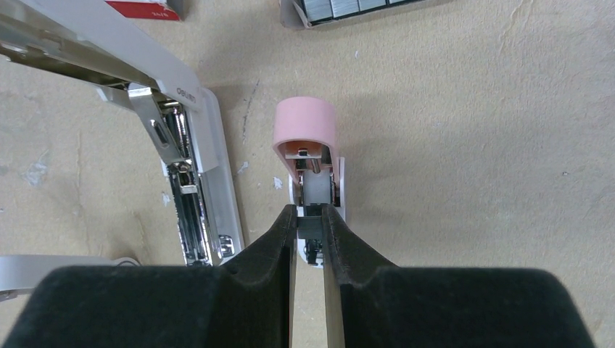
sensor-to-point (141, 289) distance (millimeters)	33
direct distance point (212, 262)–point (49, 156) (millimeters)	128
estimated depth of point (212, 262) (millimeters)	167
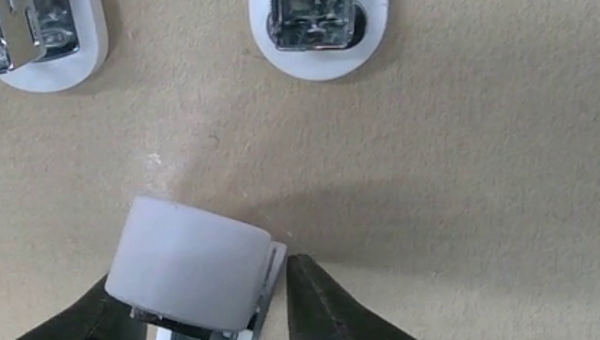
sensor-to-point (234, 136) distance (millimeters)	149
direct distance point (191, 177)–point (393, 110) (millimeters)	51
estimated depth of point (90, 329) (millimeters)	93
